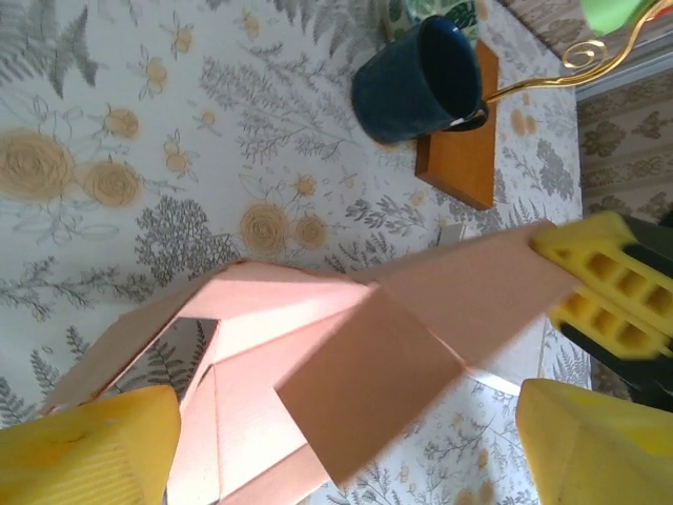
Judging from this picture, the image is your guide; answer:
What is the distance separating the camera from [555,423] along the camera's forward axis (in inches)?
3.07

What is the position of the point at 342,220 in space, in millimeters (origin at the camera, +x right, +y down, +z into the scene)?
(2, -29, 360)

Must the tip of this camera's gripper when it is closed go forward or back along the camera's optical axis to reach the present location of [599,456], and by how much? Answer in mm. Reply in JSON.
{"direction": "back", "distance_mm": 29}

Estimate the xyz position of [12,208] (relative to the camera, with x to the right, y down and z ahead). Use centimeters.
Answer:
(-17.5, -2.4, 21.7)

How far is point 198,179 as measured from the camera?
0.928 feet

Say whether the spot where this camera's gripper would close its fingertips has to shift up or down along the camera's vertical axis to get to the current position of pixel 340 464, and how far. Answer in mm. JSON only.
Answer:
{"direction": "down", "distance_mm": 19}

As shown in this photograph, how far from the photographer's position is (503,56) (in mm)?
579

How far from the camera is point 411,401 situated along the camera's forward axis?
0.343ft

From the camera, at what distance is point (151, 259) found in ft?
0.848

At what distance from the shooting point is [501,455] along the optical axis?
1.570 ft

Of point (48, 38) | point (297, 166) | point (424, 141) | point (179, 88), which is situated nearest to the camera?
point (48, 38)

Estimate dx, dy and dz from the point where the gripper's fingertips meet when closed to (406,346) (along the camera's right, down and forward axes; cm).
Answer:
(1.6, -0.9, 1.9)

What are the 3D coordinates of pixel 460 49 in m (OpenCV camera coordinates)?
(0.106, -0.180, 0.361)

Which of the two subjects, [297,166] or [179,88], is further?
[297,166]

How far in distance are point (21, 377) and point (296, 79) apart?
0.920 ft

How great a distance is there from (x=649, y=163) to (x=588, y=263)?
0.680 meters

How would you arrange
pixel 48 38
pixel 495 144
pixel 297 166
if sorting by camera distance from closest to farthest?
pixel 48 38 → pixel 297 166 → pixel 495 144

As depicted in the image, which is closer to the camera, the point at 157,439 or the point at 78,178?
the point at 157,439

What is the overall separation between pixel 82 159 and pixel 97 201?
0.084 feet

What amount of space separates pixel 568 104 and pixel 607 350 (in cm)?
68.3

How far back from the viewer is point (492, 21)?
1.867 feet

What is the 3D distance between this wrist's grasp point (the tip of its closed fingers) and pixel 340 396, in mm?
19

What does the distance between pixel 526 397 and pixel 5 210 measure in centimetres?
25.8

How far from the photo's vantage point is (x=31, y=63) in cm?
22.8

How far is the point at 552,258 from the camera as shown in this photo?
175 millimetres

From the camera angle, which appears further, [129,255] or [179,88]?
[179,88]

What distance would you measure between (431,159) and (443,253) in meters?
0.287
